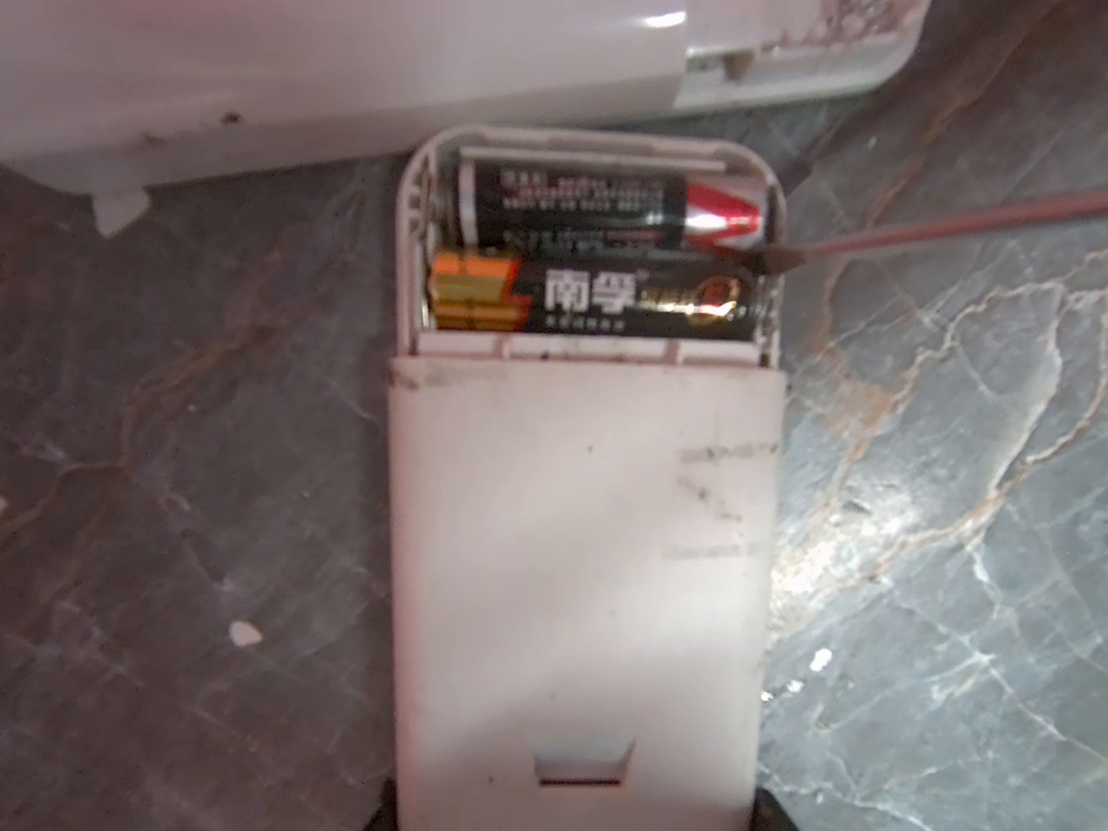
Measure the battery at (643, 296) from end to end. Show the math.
Actual span ≈ 4.5 cm
Opposite edges: (428, 291), (762, 299)
Span in the image = √((762 − 428)² + (299 − 291)²) = 334 px
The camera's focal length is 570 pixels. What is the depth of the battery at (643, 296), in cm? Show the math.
Distance = focal length × actual span ÷ span in the image = 570 × 4.5 ÷ 334 = 7.7 cm
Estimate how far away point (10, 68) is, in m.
0.067
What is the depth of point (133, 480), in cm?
8.9
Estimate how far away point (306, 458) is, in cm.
9.0
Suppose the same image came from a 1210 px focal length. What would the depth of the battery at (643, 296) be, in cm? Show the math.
Distance = focal length × actual span ÷ span in the image = 1210 × 4.5 ÷ 334 = 16.3 cm
